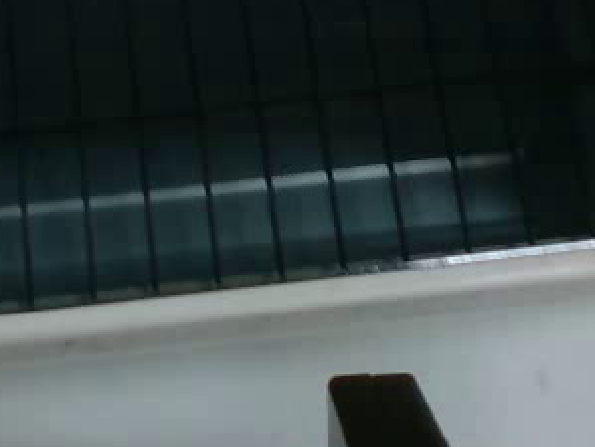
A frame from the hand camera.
estimated 3D distance, point [536, 175] to point [495, 200]: 0.02 m.
point [123, 178]–point [455, 341] distance: 0.15 m.
point [509, 143] range from camera: 0.50 m.
depth at point [588, 236]: 0.48 m.
point [123, 178] observed depth: 0.49 m.
point [84, 139] camera depth: 0.49 m.
